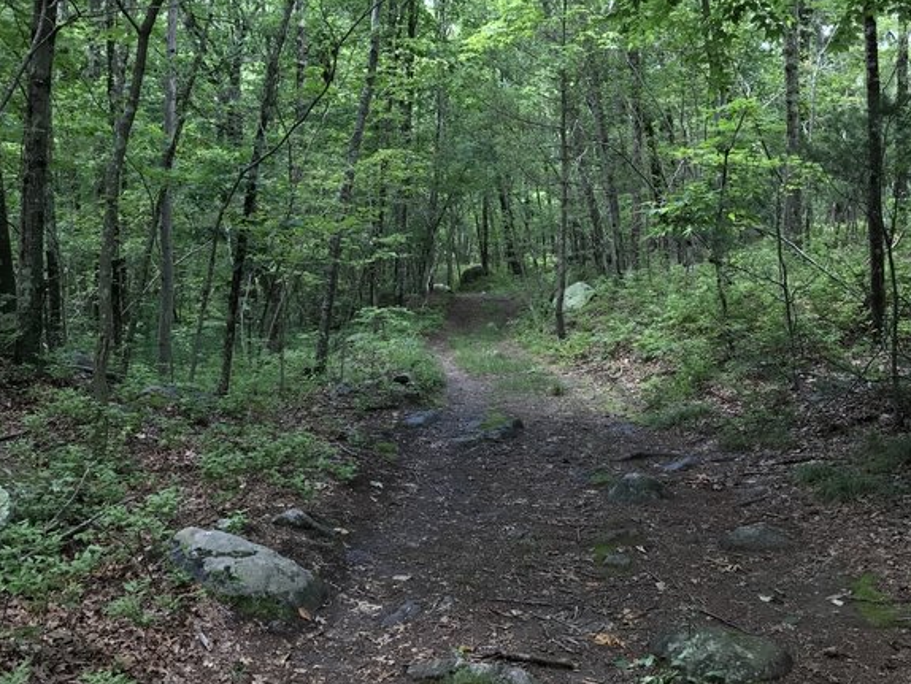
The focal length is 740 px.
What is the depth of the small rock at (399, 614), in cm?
563.9
